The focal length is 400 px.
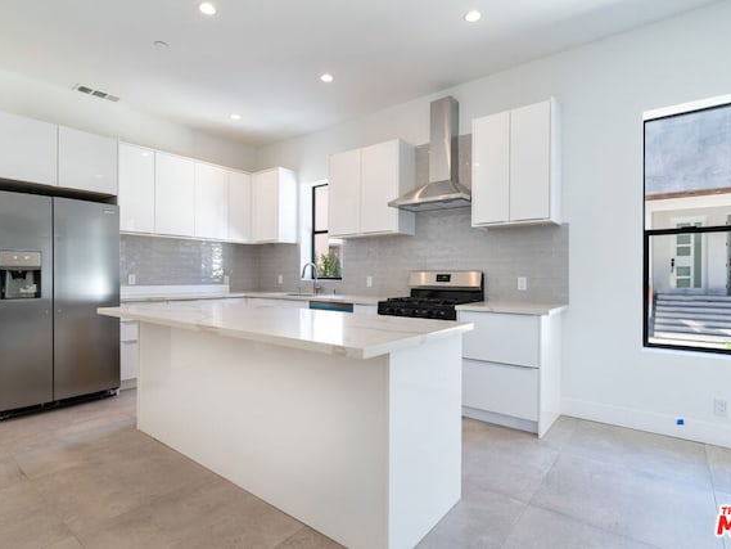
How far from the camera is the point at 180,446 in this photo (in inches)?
100

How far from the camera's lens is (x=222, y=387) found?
2.27 metres

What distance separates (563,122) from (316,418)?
2985mm

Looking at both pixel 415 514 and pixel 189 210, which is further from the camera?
pixel 189 210

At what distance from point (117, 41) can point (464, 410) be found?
3932 millimetres

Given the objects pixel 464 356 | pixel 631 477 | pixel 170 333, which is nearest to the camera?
pixel 631 477

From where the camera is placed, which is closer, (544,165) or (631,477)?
(631,477)

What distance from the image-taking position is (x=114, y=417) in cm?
321

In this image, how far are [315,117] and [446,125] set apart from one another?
1646 mm

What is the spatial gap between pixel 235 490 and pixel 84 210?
2.81 meters

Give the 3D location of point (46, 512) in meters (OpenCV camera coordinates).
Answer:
(-1.50, 1.12, 1.91)

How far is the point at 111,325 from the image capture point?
12.0 ft

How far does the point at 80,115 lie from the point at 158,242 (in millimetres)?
1453

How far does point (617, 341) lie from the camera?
120 inches

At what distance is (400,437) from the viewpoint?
1585 mm

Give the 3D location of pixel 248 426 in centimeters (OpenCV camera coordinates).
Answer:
(-61, 79, 211)

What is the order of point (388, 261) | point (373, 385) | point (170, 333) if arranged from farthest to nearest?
point (388, 261), point (170, 333), point (373, 385)

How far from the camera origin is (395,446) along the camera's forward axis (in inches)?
61.4

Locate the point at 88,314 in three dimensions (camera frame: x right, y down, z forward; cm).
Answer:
(-242, 35, 354)

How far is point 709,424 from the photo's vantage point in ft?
8.76

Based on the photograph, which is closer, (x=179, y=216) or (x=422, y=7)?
(x=422, y=7)

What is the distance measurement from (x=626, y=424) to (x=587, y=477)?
1.01 meters

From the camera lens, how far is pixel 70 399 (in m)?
3.53
